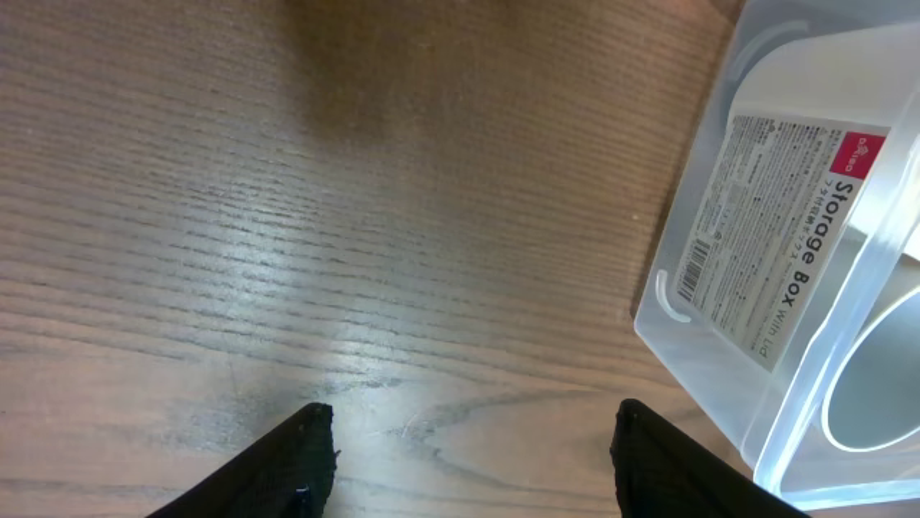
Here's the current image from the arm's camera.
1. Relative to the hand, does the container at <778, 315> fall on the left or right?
Right.
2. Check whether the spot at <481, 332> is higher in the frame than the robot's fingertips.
Yep.
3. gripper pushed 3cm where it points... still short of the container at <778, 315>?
Yep.
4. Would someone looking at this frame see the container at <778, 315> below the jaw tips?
Nope.
